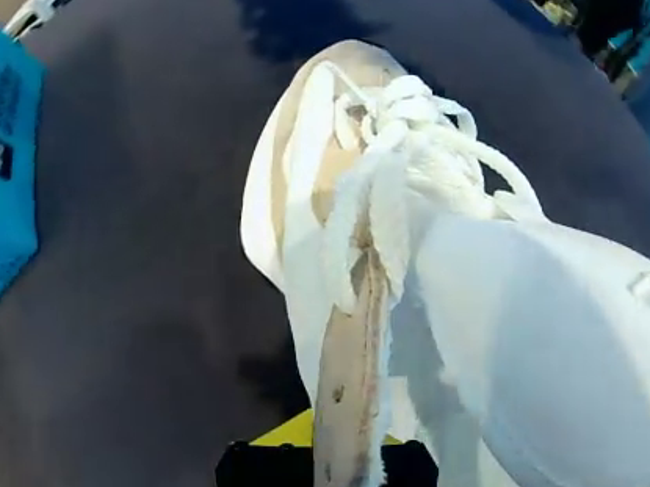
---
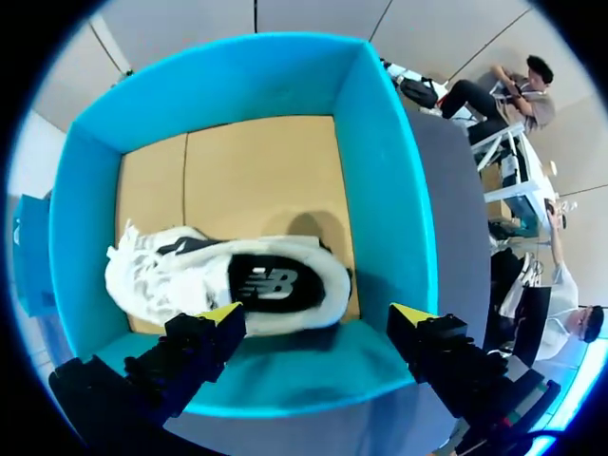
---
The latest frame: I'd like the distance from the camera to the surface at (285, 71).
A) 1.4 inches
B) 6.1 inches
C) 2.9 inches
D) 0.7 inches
B
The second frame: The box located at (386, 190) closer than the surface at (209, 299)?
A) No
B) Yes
A
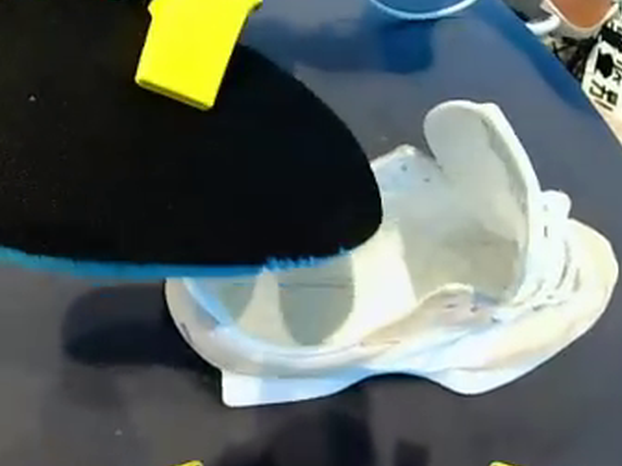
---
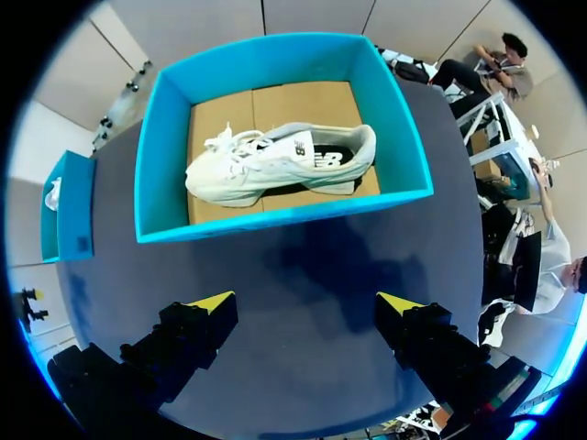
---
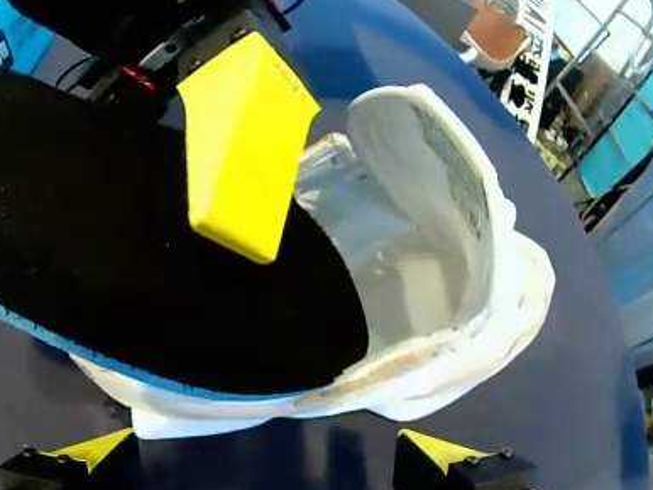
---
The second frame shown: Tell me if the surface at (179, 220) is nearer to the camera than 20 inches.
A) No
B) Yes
B
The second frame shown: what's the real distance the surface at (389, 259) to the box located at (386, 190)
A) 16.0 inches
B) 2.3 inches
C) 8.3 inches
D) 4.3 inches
B
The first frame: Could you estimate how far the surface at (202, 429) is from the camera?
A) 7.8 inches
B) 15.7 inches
A
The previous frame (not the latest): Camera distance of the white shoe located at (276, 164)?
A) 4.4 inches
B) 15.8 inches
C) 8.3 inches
C
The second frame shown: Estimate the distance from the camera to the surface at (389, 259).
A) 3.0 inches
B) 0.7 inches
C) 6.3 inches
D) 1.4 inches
C
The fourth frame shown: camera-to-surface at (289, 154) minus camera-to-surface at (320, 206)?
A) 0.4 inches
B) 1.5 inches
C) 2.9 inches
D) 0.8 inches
B
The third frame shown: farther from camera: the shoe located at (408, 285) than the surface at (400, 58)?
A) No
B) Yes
A
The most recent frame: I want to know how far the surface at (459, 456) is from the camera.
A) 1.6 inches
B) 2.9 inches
B
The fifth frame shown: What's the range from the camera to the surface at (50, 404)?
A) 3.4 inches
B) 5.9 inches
B
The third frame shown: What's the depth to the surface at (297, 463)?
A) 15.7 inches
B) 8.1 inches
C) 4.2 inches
B
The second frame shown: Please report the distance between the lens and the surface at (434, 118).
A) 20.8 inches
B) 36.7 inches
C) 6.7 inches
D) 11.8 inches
D
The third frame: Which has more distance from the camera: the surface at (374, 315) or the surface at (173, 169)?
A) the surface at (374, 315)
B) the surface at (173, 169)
A
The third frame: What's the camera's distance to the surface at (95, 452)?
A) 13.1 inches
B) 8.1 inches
B
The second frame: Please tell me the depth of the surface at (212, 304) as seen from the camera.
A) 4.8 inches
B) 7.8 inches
A
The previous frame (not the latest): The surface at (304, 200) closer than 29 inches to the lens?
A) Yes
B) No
A
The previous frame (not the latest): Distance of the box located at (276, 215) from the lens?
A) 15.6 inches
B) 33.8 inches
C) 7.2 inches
C
